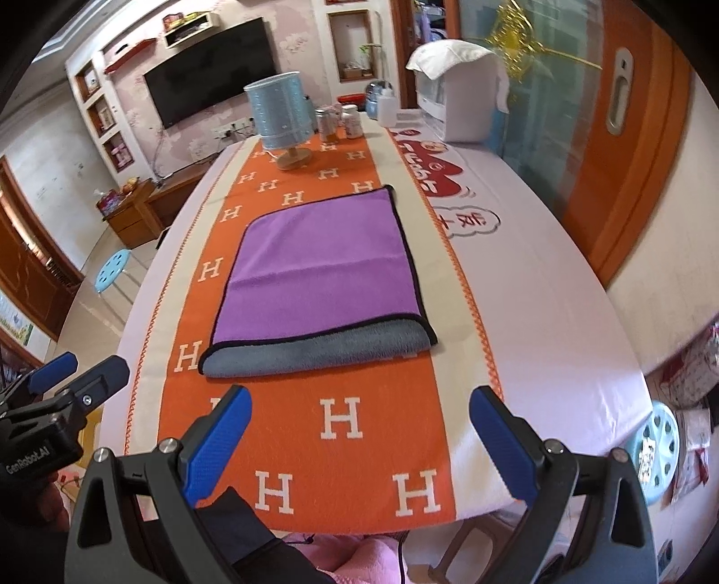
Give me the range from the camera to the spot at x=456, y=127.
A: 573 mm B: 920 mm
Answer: A: 573 mm
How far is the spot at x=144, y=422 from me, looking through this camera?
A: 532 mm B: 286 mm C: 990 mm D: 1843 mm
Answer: B: 286 mm
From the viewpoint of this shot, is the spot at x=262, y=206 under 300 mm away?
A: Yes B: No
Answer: B: No
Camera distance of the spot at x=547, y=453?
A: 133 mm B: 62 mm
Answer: B: 62 mm
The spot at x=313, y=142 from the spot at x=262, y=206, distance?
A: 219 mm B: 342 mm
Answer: B: 342 mm
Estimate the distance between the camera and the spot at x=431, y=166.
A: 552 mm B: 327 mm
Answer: A: 552 mm
